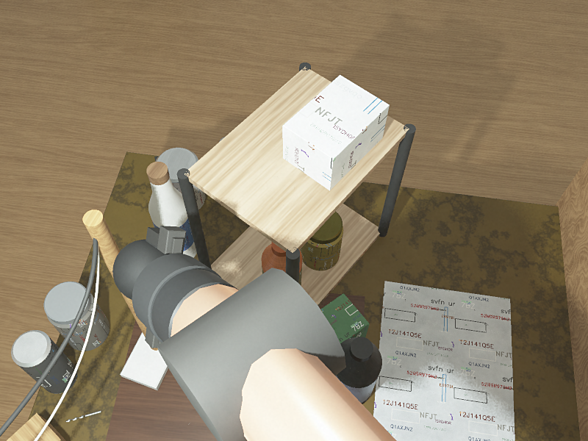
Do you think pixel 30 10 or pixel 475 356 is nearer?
pixel 475 356

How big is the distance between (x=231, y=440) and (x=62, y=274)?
153.2cm

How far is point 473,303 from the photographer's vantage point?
3.355ft

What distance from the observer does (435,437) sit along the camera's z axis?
0.909 m

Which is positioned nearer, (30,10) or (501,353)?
(501,353)

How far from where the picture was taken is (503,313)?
1.014m

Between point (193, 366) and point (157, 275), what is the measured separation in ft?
0.511

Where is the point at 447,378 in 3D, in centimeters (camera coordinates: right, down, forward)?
(23.9, 24.6, 95.5)

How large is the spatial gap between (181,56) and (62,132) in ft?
1.705

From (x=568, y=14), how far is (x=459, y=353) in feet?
6.400

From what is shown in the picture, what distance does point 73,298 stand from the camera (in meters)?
0.888

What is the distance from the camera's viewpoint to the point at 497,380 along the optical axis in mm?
955

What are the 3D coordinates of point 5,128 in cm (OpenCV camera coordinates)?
(-97.9, -31.3, 208.5)

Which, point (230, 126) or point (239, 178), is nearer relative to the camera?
point (239, 178)

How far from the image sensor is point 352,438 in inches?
14.07

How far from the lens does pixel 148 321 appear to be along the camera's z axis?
0.536 meters

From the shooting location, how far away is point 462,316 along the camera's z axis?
1.011 meters

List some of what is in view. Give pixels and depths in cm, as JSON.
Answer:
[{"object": "can", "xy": [37, 358], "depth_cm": 82.7}, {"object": "jar", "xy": [324, 245], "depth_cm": 96.3}]
